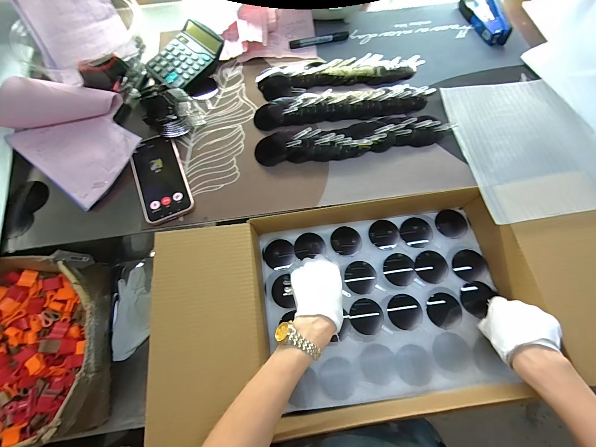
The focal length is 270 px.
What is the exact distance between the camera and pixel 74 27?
56.8 centimetres

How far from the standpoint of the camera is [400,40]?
596 millimetres

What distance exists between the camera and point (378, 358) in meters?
0.440

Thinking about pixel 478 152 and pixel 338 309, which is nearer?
pixel 338 309

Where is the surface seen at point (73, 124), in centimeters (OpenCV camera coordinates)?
(-43.9, -19.3, 52.5)

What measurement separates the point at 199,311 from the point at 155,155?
0.281 metres

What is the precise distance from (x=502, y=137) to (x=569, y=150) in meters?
0.107

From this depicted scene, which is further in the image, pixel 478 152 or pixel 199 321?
pixel 478 152

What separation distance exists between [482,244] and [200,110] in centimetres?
58.6

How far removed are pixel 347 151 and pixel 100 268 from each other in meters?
0.504

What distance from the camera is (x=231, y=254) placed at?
1.373 ft

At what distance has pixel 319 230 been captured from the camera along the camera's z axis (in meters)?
0.524

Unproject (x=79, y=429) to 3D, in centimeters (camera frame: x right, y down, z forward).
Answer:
(-33.0, 31.0, 40.6)

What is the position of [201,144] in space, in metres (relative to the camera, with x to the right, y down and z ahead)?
(-0.177, -0.145, 0.495)

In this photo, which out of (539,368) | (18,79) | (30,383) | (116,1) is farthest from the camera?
(116,1)

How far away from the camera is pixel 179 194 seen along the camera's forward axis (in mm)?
444

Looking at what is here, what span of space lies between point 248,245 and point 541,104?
60.4 centimetres

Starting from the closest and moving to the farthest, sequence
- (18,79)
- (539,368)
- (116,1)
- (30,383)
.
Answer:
(539,368), (30,383), (18,79), (116,1)

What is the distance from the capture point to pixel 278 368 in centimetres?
31.8

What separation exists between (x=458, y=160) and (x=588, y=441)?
0.388 metres

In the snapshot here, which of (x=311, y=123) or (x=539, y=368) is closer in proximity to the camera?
(x=539, y=368)

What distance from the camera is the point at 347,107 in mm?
505

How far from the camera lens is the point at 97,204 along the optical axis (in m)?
0.459
